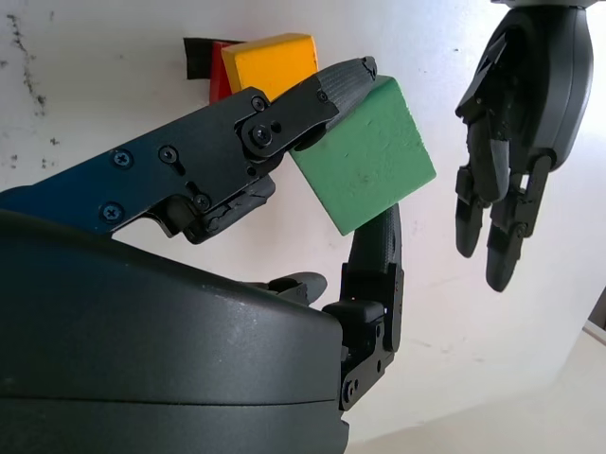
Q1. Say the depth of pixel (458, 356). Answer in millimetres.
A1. Approximately 598 millimeters

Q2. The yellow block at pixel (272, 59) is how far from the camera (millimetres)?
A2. Approximately 215 millimeters

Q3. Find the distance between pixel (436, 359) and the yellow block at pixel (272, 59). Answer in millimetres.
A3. Approximately 525 millimeters

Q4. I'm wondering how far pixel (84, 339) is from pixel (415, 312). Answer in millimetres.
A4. Approximately 505 millimeters

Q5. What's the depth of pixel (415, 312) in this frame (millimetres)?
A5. Approximately 513 millimeters

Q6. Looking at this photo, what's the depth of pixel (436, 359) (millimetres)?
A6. Approximately 582 millimeters

